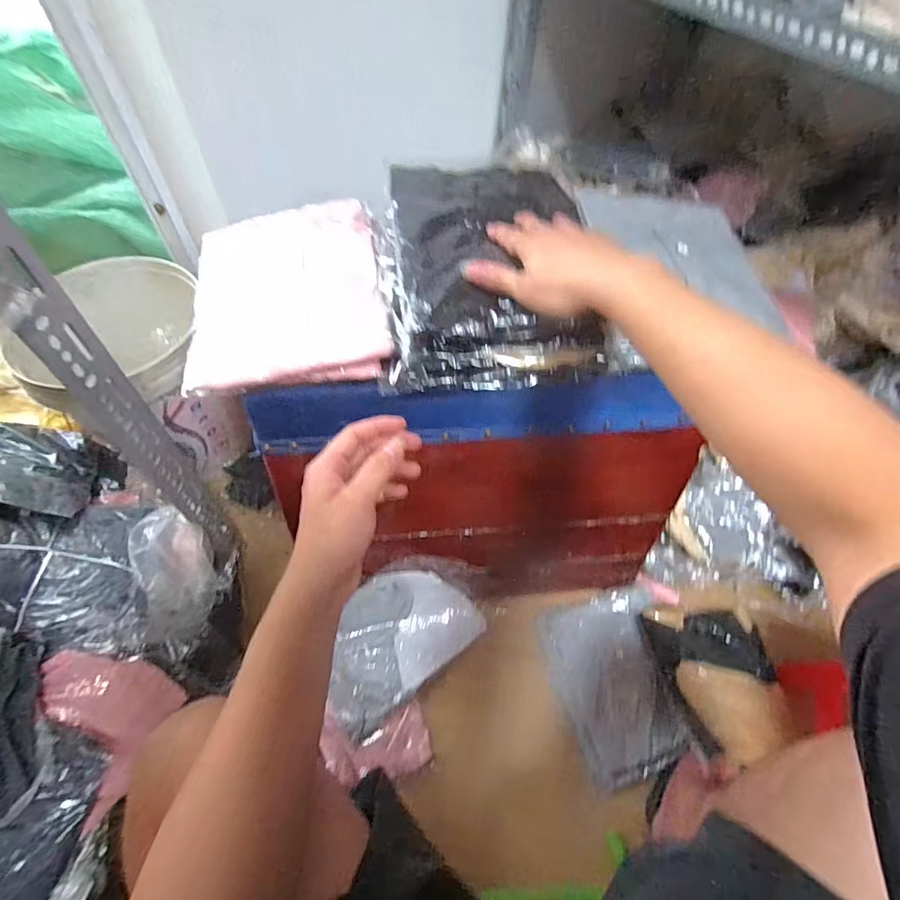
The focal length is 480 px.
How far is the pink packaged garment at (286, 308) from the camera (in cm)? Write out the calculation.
Opposite edges: (187, 350), (393, 349)
True size ≈ 22.2 cm
Apparent size = √((393 − 187)² + (350 − 349)²) = 206 px
Depth = focal length × true size / apparent size = 480 × 22.2 / 206 = 51.7 cm
